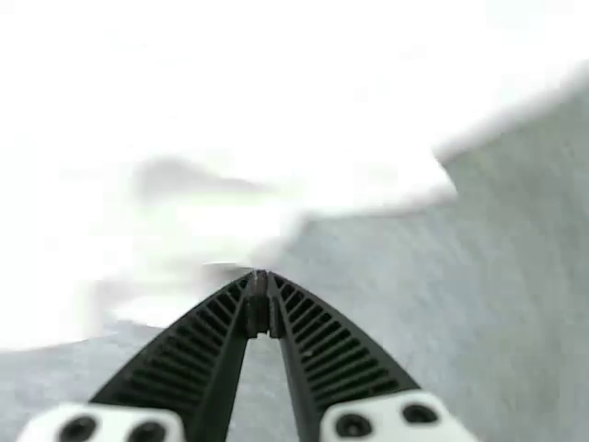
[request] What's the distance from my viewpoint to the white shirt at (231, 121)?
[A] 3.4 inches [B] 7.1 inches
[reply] B
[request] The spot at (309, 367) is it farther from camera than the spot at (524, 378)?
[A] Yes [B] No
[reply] B
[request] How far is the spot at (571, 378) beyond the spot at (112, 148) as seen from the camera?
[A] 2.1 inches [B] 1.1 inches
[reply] A
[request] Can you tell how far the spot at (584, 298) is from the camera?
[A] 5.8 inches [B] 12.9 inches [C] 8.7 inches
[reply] C
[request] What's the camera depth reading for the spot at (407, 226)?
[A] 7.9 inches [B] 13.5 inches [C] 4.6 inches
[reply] A
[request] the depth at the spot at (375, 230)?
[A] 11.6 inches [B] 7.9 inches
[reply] B
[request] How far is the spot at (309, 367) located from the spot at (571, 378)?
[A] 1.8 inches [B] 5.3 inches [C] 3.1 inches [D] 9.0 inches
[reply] D
